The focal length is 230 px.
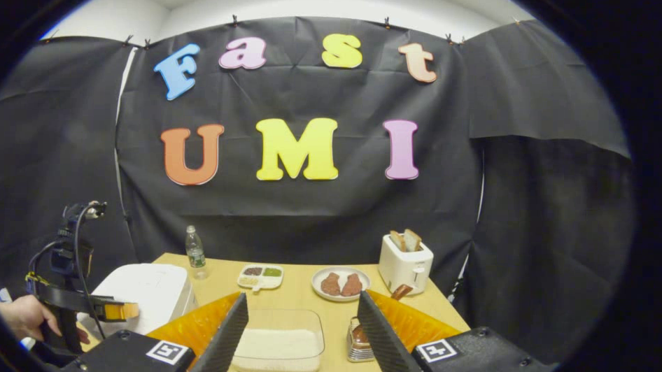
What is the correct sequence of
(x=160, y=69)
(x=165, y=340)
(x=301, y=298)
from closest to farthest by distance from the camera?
1. (x=165, y=340)
2. (x=301, y=298)
3. (x=160, y=69)

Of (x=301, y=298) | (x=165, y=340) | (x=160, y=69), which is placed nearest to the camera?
(x=165, y=340)

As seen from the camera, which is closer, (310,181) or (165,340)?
(165,340)

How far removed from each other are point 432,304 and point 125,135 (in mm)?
1517

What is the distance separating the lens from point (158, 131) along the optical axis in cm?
81.0

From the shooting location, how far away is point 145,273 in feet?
1.218

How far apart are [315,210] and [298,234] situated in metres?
0.149

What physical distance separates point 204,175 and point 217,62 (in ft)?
2.136

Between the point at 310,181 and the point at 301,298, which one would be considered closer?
the point at 301,298

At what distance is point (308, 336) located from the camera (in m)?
0.433

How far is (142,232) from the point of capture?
2.781ft

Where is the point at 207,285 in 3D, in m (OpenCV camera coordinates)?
(-0.433, 0.400, 0.641)

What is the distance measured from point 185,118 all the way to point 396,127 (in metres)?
0.998

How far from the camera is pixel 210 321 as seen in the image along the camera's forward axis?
0.084 meters

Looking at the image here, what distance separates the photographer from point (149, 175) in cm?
81.9

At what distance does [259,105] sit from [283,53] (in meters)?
0.353

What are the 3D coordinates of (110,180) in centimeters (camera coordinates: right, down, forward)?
(-100.1, -6.9, 66.5)

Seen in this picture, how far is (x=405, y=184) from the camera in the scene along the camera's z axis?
3.449 feet

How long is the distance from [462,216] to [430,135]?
51.2cm

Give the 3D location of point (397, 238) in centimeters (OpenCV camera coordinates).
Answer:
(23.1, 19.6, 72.2)

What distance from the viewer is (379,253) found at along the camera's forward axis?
105.8 cm

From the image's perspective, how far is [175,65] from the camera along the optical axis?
2.544ft
